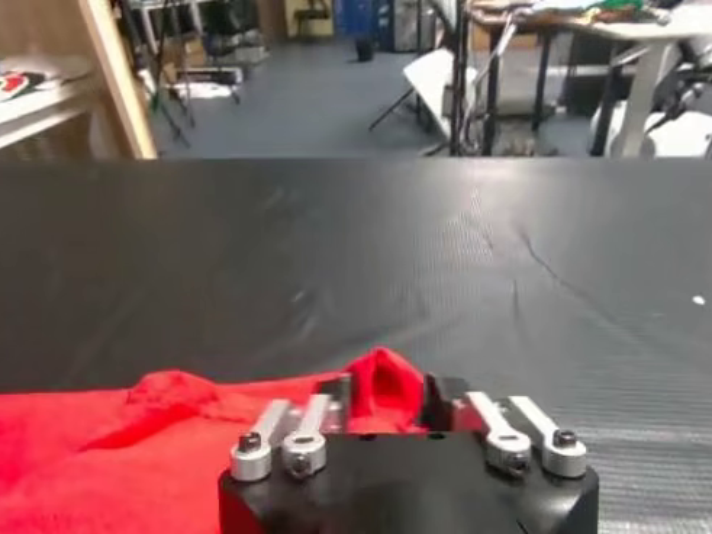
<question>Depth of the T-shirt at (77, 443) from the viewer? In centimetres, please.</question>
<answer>Depth: 21.1 centimetres.</answer>
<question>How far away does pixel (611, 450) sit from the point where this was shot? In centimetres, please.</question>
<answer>20.1 centimetres, roughly.</answer>
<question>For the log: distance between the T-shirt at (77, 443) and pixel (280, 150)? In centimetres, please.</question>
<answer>The distance is about 293.2 centimetres.</answer>
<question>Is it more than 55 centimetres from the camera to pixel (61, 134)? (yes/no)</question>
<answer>Yes.</answer>
